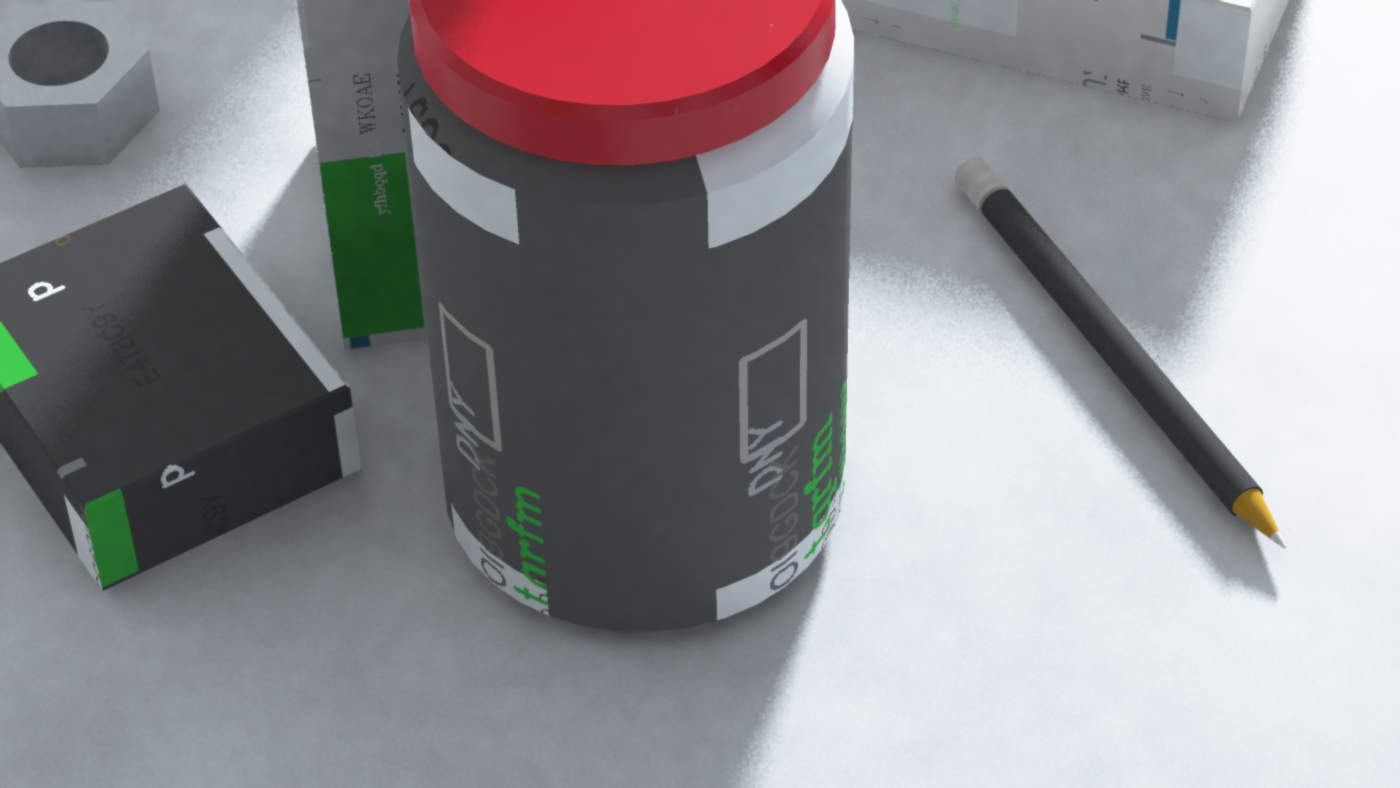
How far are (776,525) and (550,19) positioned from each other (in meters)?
0.131

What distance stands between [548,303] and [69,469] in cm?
13.3

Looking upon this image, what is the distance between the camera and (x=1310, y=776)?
68.9 centimetres

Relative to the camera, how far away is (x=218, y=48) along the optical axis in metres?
0.854

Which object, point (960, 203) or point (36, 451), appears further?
point (960, 203)

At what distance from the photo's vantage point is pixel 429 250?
2.177 ft

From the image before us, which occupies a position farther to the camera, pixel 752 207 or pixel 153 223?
pixel 153 223

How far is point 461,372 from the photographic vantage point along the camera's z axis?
2.223 feet

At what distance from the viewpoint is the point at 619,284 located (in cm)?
63.5

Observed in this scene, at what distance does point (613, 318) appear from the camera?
2.107ft

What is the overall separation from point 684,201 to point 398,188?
139 millimetres

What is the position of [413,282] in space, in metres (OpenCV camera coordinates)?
(-0.066, -0.026, 0.766)

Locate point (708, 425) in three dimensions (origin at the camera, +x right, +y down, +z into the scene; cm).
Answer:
(0.2, 0.6, 66.8)

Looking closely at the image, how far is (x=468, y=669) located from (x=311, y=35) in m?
0.139

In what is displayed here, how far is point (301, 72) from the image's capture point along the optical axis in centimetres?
84.7

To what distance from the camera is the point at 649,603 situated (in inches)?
27.71

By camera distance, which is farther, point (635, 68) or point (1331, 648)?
point (1331, 648)
